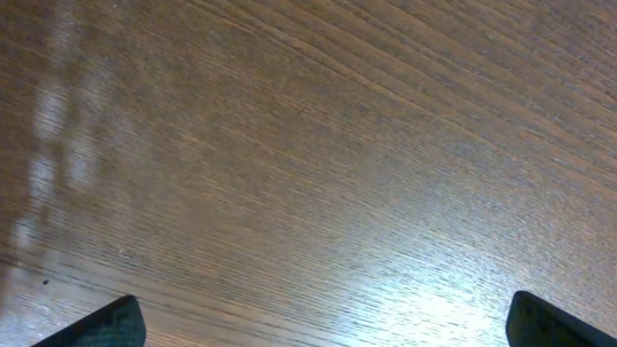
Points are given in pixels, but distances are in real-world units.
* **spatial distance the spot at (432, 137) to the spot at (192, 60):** 0.118 m
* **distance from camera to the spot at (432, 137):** 0.179 m
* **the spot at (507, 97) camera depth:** 0.171 m
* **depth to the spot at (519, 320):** 0.086 m
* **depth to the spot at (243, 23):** 0.165 m
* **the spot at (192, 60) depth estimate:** 0.171 m
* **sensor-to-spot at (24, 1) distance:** 0.166 m
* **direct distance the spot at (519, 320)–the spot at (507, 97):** 0.119 m
